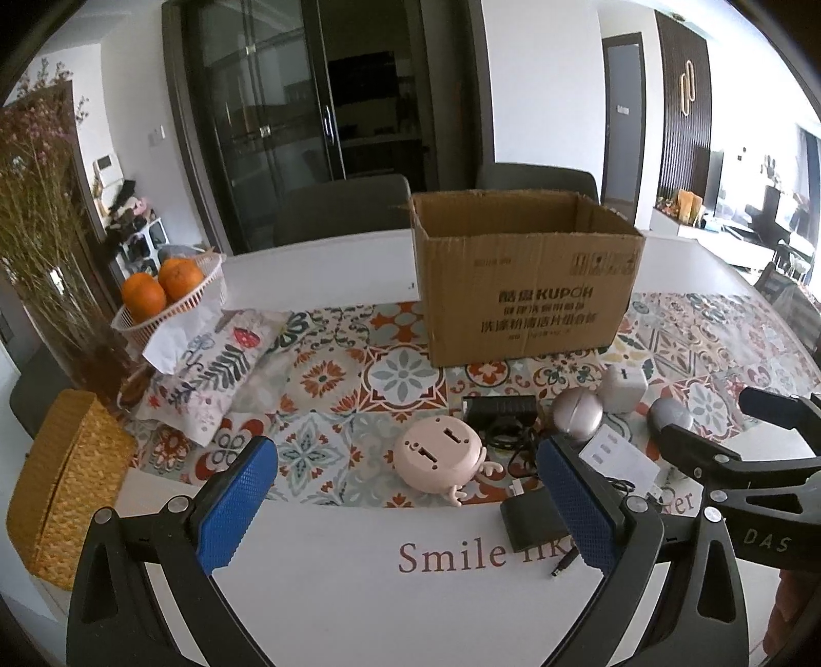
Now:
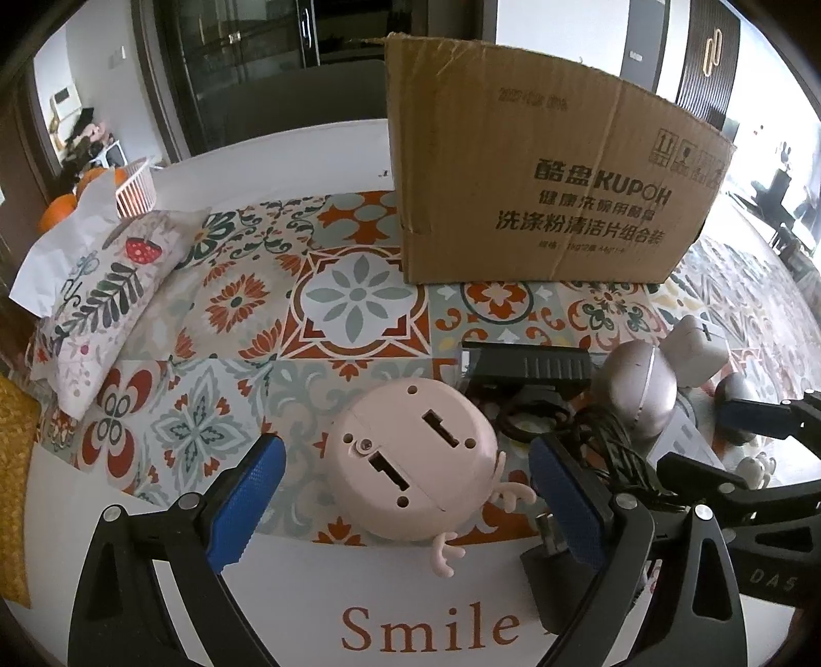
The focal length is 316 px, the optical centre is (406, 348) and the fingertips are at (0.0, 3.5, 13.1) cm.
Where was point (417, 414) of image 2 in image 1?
[440, 430]
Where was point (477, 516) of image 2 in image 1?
[476, 488]
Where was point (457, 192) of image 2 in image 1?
[457, 316]
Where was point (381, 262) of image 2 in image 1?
[416, 354]
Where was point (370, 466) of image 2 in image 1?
[418, 453]
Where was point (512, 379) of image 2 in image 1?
[489, 413]
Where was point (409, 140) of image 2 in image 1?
[430, 294]
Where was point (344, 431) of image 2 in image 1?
[404, 440]
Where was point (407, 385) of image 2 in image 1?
[435, 418]
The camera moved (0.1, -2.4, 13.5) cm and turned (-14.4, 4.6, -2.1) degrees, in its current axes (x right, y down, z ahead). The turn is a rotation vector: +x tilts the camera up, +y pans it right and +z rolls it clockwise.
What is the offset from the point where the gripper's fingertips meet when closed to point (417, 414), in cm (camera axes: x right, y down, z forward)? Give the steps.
Same point in image 1: (440, 430)
Lens distortion: small
Corrected for the turn = (440, 430) rotated by (14.4, -4.6, 2.1) degrees = (412, 349)
Parallax in y = 349 - 414 = -65 px
Pixels from centre = 349 - 348 = 1 px
Depth = (focal length · move down - pixels from centre · move ahead) / parallax = (316 · (-2.4) - 1 · 13.5) / (-65) = (-758.4 - 13.5) / (-65) = -771.9 / (-65) = 11.9 cm
Right of the camera = (x - centre x) · depth / focal length = (417 - 406) · 11.9 / 316 = 0.4 cm
Down from the camera = (y - centre y) · depth / focal length = (414 - 348) · 11.9 / 316 = 2.5 cm
From the fingertips = (right, down, depth) - fingertips = (0.4, 2.5, 11.9) - (0.0, 3.5, 13.1) = (0.4, -1.0, -1.2) cm
Between the fingers? maybe
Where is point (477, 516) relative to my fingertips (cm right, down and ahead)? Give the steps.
Same point in image 1: (476, 488)
Lens distortion: large, but it mostly cancels out here
Corrected for the turn = (476, 488) rotated by (14.4, -4.6, 2.1) degrees = (442, 401)
Parallax in y = 401 - 516 = -115 px
Pixels from centre = 401 - 348 = 53 px
Depth = (focal length · move down - pixels from centre · move ahead) / parallax = (316 · (-2.4) - 53 · 13.5) / (-115) = (-758.4 - 715.5) / (-115) = -1473.9 / (-115) = 12.8 cm
Right of the camera ≈ 3.2 cm
Down from the camera ≈ 7.7 cm
From the fingertips = (right, down, depth) - fingertips = (3.2, 7.7, 12.8) - (0.0, 3.5, 13.1) = (3.2, 4.2, -0.3) cm
Between the fingers? no
